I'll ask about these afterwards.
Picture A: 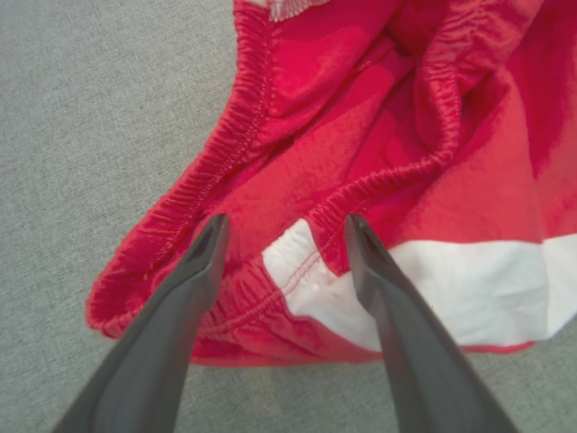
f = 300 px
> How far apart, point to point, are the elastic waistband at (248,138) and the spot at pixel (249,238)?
0.039 meters
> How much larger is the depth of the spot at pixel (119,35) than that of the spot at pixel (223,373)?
0.042 meters
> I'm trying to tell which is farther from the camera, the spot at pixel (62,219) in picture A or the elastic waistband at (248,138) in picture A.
the spot at pixel (62,219) in picture A
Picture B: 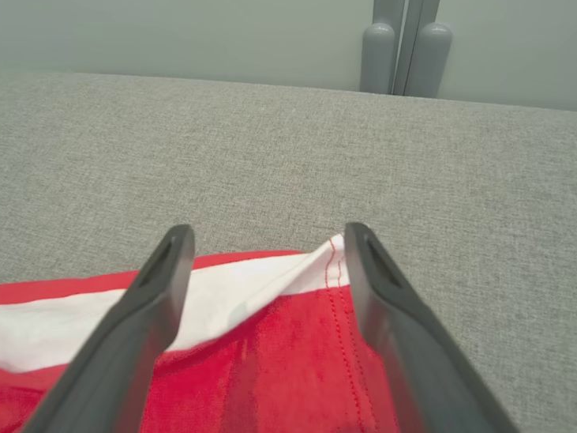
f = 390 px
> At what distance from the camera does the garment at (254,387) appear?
0.157 meters
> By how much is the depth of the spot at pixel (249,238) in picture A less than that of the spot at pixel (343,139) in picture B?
0.135 meters
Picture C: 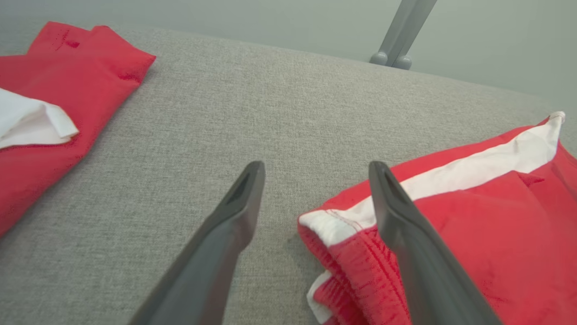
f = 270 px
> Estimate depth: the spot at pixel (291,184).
0.175 meters
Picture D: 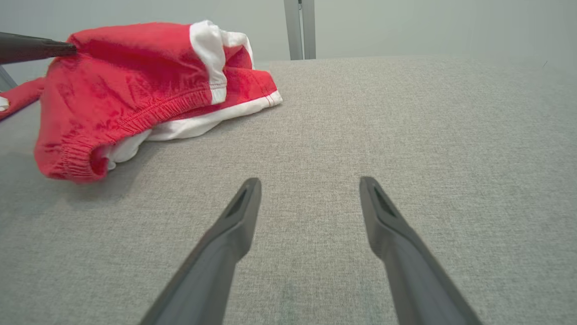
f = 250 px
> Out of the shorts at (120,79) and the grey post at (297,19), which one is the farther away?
the grey post
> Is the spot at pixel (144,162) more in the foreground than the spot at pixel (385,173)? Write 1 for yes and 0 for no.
0
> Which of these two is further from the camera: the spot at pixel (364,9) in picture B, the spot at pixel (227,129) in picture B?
the spot at pixel (364,9) in picture B
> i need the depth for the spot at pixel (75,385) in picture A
0.121 meters
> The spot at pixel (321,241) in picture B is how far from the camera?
0.202 meters
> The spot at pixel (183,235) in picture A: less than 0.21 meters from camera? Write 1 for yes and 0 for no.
1
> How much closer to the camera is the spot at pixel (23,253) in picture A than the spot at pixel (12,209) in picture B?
0.096 meters
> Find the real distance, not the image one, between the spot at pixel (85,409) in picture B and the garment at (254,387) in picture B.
0.107 meters
